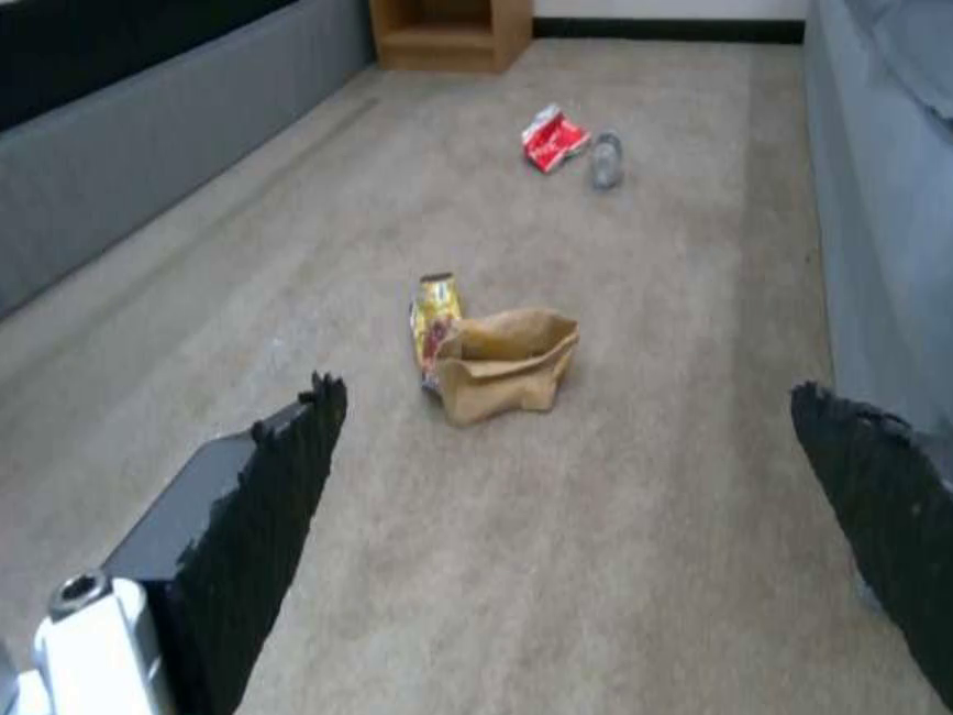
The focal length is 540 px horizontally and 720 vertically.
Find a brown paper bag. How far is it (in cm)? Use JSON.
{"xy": [503, 361], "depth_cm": 66.9}
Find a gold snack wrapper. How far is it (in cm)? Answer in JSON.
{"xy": [438, 306], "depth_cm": 78.3}
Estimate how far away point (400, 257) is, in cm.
92.1
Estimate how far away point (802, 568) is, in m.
0.51
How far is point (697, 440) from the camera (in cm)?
61.5
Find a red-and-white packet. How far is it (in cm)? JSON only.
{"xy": [551, 139], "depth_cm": 114.2}
